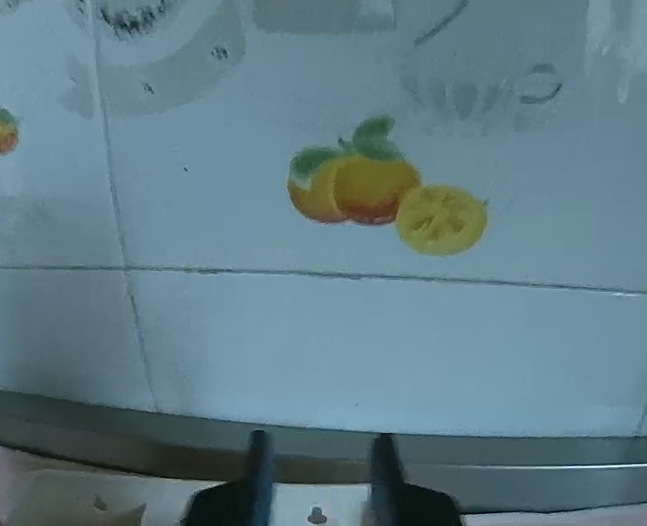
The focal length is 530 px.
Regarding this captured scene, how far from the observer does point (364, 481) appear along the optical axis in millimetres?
308

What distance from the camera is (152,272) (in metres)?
0.295

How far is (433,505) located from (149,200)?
238 millimetres

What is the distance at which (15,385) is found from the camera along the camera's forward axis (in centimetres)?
35.4

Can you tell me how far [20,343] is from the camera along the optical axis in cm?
33.4

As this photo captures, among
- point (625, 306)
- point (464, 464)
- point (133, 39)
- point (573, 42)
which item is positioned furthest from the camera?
point (464, 464)

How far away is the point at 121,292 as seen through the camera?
30.4 cm

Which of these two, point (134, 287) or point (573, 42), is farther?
point (134, 287)

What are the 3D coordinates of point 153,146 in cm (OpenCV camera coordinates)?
(-8.9, -6.3, 26.3)

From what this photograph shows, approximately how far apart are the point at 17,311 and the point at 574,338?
14.26 inches

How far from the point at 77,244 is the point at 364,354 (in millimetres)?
184

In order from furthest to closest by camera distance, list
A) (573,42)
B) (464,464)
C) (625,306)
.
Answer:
(464,464) > (625,306) > (573,42)

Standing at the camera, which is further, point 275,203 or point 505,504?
point 505,504

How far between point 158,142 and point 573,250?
22.5 cm

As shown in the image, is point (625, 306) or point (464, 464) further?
point (464, 464)

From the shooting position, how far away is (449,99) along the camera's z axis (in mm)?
236

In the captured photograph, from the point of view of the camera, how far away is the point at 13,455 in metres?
0.333

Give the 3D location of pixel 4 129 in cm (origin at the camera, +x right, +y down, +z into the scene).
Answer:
(-18.9, -8.4, 26.6)

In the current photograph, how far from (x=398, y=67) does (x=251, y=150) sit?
8.3 cm

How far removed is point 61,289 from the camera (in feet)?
1.012

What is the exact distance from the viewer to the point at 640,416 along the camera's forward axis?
0.970 feet

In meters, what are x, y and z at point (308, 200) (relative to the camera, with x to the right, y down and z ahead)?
(-0.007, -0.032, 0.266)

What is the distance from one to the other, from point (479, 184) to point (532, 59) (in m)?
0.068
